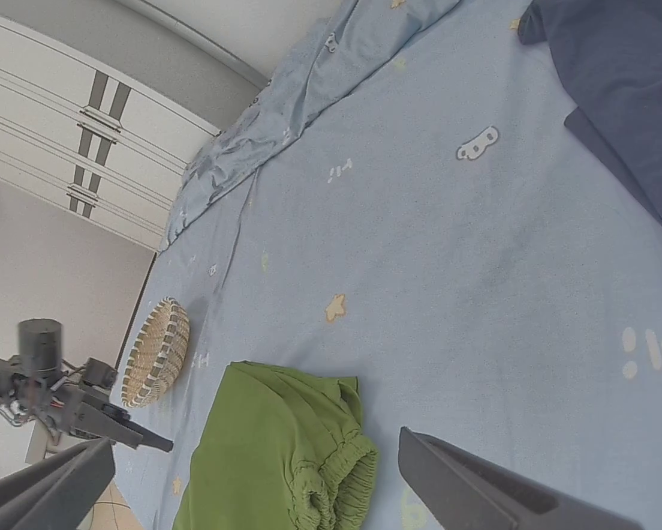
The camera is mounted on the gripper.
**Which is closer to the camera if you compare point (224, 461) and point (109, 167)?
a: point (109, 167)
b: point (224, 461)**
b

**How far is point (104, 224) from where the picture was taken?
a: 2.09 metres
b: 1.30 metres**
a

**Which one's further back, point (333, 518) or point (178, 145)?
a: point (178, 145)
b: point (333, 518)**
a

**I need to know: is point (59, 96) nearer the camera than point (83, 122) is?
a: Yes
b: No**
a

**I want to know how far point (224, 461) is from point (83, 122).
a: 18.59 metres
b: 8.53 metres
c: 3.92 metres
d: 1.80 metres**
d

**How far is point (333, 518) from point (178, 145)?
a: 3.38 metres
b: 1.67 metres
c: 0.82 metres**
b

